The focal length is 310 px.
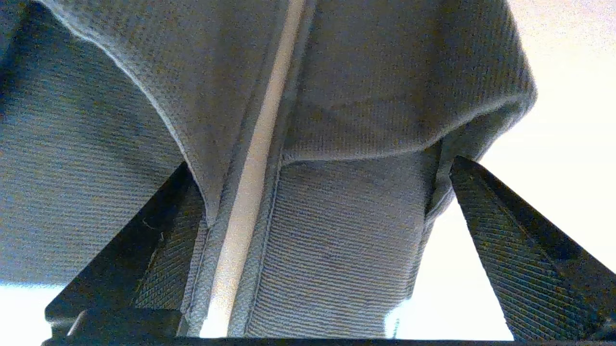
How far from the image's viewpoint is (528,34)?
0.188 meters

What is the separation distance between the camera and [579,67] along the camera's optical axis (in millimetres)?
199

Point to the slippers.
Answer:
(337, 192)

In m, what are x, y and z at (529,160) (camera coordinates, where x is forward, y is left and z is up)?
(0.196, -0.141, 0.009)

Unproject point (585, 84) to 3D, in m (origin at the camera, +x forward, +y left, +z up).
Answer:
(0.201, -0.181, 0.059)

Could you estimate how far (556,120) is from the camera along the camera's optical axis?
0.651 feet

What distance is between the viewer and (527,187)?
0.197m

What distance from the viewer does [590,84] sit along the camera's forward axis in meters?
0.202

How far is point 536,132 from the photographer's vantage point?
0.196 meters

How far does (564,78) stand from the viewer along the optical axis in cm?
19.7

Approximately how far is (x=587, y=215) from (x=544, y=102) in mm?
85

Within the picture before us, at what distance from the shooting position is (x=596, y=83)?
20.2 centimetres

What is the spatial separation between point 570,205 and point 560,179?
0.020m
